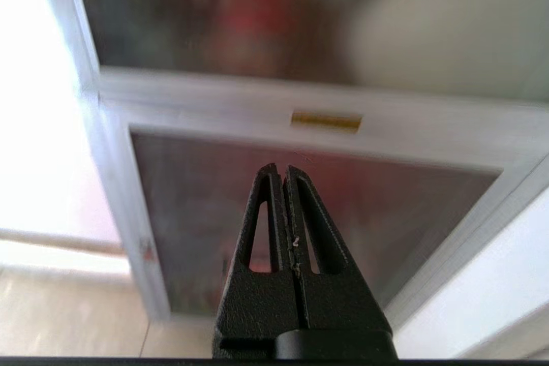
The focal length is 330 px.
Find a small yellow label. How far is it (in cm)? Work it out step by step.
Pixel: (345, 123)
Edges: (291, 120), (359, 124)
Apparent span = sqrt((359 - 291)^2 + (124 - 120)^2) = 68 px
True span: about 8.8 cm
Depth = focal length * true span / apparent span = 330 * 8.8 / 68 = 42.7 cm
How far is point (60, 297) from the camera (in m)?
1.153
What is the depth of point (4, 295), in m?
1.143
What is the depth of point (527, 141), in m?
0.416
